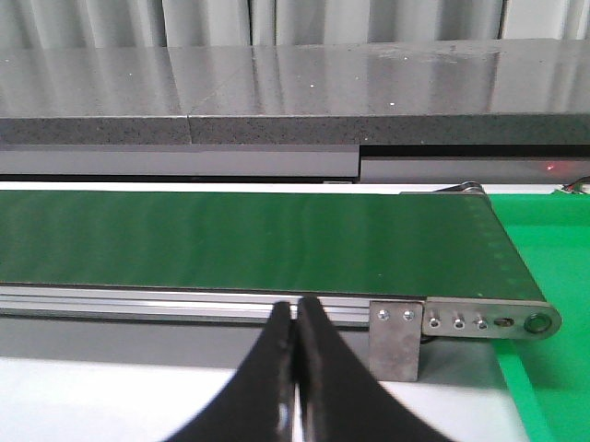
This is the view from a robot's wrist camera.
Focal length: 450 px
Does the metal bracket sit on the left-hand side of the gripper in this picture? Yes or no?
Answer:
No.
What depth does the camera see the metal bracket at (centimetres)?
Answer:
Approximately 29.3 cm.
